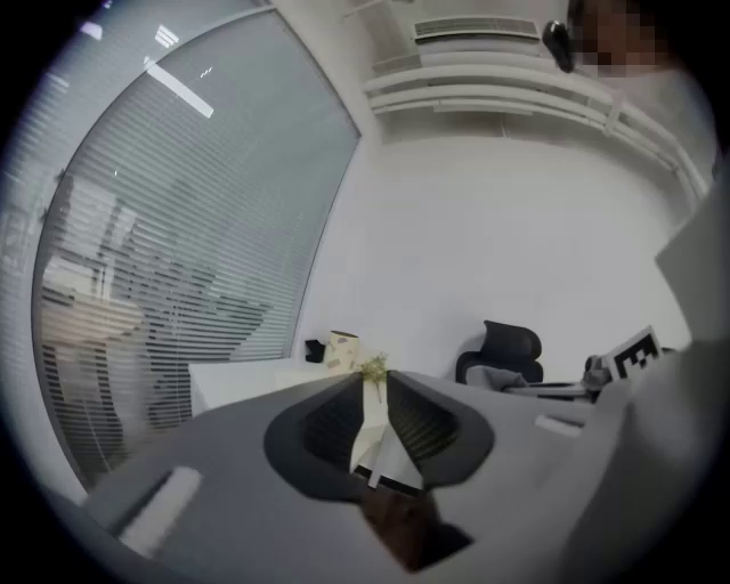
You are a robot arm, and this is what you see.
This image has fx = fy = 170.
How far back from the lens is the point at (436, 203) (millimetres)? 962 millimetres
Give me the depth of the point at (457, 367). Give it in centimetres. 59.6 centimetres
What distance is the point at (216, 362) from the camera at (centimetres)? 51.9 centimetres
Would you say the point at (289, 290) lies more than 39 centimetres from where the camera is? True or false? true
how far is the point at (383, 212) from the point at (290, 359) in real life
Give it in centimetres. 106.9 centimetres
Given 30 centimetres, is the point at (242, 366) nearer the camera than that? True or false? false
